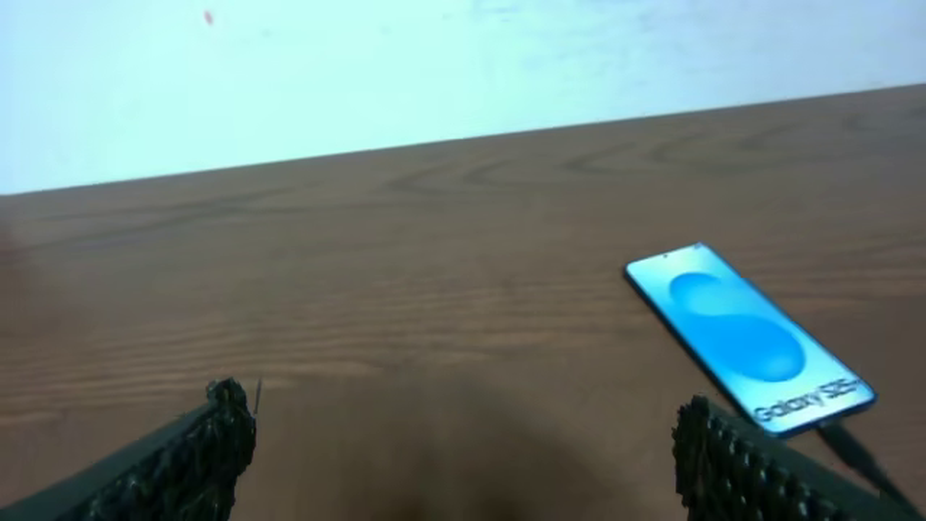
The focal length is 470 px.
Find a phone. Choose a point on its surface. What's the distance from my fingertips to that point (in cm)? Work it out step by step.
Where the fingertips would meet: at (461, 427), depth ≈ 9.5 cm
Phone: at (792, 388), depth ≈ 26.8 cm
Ahead = object depth − fingertip depth = 26.8 − 9.5 = 17.3 cm
Right of the fingertips ≈ 18.9 cm
Down from the fingertips ≈ 4.0 cm
Straight-line distance = √(ahead² + right² + down²) = √(17.3² + 18.9² + 4.0²) = 25.9 cm
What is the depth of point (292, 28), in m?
0.494
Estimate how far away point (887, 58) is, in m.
0.590
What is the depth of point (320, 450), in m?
0.271
